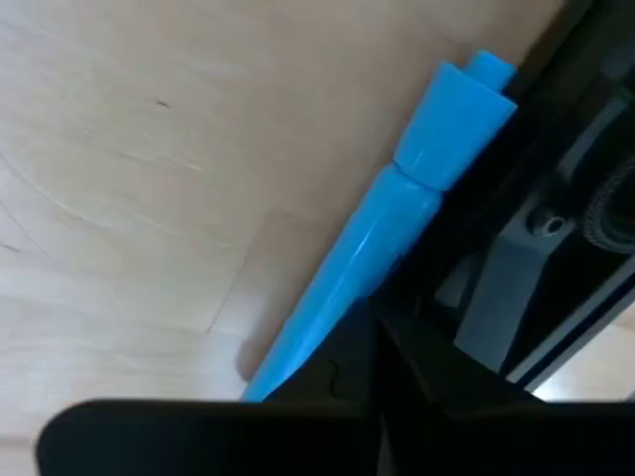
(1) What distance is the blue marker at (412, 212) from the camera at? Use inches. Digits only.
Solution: 4.4
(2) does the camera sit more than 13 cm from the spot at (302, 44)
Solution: No
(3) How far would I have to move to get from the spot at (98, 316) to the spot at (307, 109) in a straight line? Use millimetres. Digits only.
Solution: 90
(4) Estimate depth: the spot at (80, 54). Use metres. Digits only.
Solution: 0.091
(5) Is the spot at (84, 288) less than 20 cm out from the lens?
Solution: Yes
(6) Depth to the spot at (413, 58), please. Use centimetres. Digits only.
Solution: 10.4
